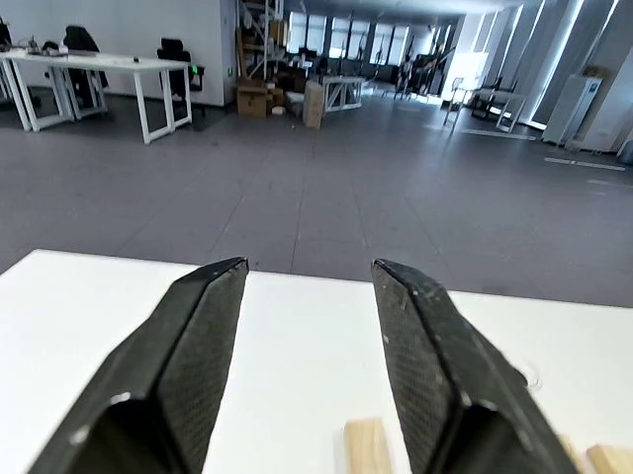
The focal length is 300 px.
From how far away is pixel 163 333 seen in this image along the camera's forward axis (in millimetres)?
58

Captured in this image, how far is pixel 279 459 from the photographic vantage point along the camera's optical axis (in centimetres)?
26.3

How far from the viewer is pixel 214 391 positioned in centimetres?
7.2

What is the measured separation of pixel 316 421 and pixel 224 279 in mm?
266

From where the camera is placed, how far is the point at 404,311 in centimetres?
7.0

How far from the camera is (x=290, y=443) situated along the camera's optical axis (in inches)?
10.78

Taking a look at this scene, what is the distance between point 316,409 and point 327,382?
0.105 ft

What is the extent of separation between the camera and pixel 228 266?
8.6cm

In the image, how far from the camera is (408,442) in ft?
0.224

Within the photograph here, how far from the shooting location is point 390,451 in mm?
277

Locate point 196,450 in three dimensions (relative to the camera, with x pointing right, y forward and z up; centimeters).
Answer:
(-2.5, 6.2, -4.1)

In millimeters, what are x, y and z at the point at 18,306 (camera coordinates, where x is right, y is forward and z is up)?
(-378, 374, -68)

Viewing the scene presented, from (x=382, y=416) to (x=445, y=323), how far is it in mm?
289

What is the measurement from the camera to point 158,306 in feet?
0.214

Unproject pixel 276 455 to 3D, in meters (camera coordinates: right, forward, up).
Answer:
(-0.037, 0.265, -0.180)

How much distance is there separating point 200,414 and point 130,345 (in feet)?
0.071
